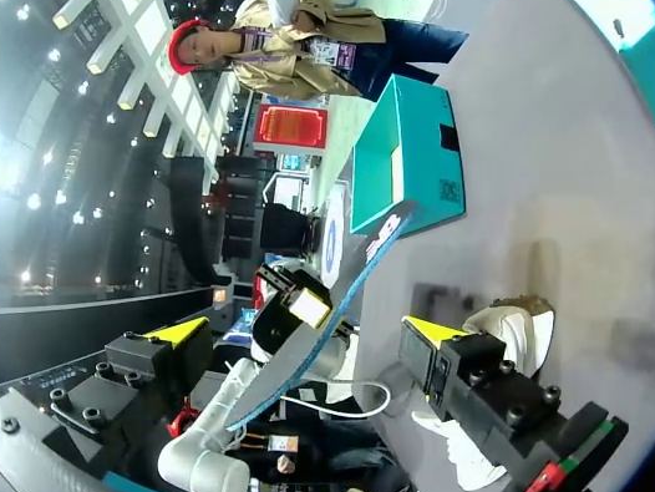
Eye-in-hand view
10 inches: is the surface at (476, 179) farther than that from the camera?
yes
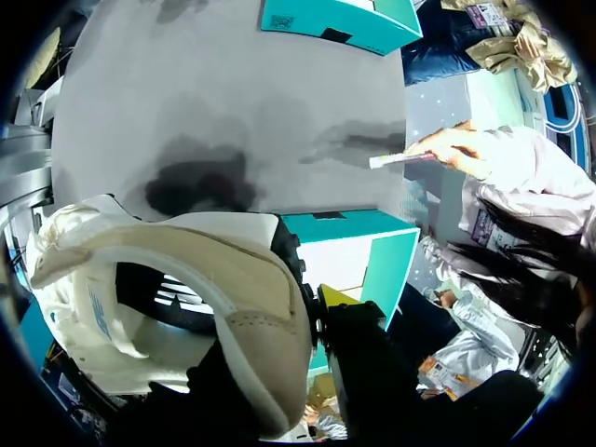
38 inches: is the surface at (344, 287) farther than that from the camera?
no
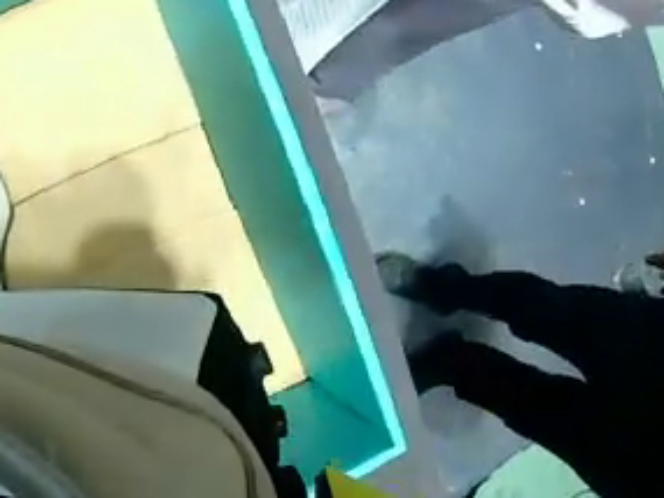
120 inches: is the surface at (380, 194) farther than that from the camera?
no
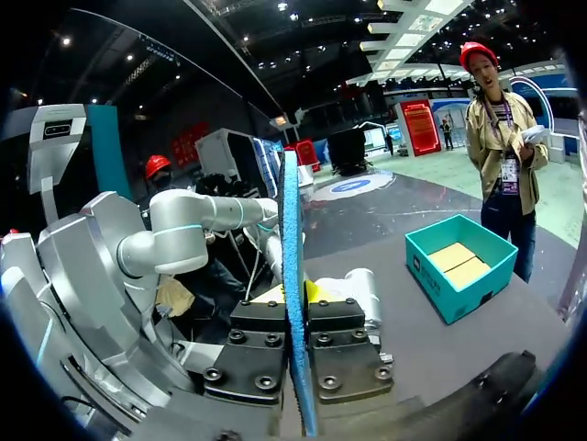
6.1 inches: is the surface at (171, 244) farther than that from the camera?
yes
